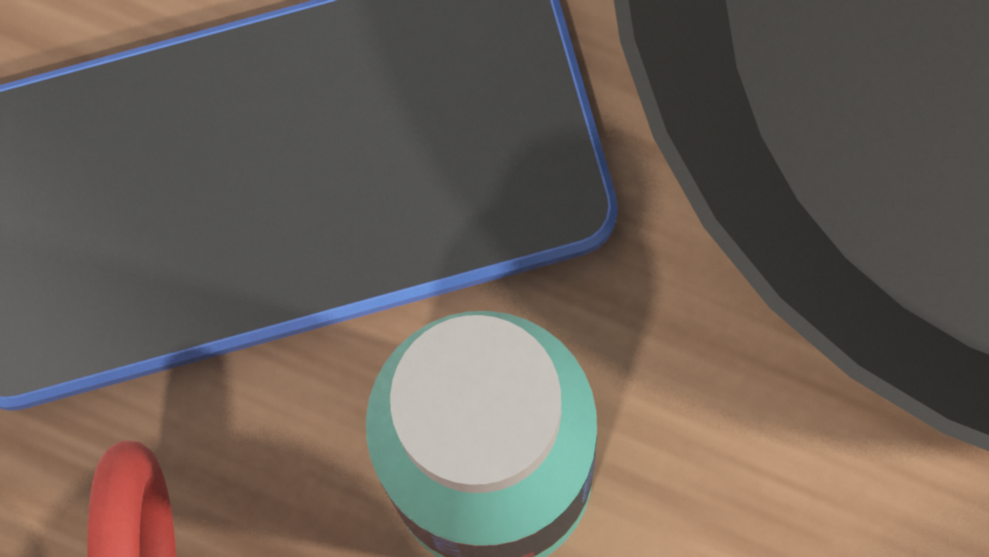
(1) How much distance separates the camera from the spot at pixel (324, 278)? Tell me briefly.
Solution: It's roughly 567 millimeters from the lens.
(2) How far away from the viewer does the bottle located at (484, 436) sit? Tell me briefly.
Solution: Roughly 463 millimeters.
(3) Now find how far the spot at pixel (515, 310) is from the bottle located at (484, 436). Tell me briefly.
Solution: 112 millimeters or so.
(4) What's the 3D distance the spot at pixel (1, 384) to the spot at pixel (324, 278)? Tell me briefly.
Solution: I'd say 72 millimeters.
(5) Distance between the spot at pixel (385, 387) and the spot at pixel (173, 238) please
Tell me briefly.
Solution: I'd say 98 millimeters.
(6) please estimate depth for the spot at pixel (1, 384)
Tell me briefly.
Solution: Its depth is about 564 millimeters.
